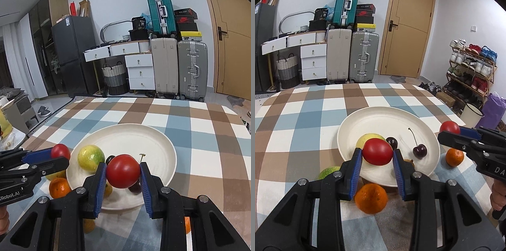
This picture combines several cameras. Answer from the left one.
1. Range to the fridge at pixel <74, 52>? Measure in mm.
1675 mm
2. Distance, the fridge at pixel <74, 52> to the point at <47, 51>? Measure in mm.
896 mm
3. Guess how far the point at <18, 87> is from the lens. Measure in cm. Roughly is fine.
237 cm
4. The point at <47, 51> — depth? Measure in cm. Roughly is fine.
195 cm
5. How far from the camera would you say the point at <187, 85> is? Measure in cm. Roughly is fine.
134 cm
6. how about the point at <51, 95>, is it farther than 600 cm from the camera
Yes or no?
no
